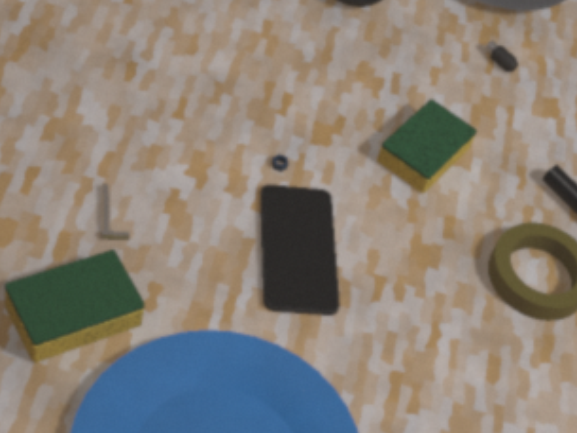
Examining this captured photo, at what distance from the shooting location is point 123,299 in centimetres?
116.9

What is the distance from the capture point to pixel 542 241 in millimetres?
1336

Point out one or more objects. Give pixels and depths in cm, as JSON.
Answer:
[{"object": "sponge", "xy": [72, 305], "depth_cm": 115.5}]

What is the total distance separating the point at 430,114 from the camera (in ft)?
4.591

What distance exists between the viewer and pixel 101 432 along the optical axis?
3.636 feet

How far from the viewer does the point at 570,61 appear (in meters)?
1.548

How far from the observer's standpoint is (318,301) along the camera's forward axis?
4.074ft

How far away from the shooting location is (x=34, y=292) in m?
1.156
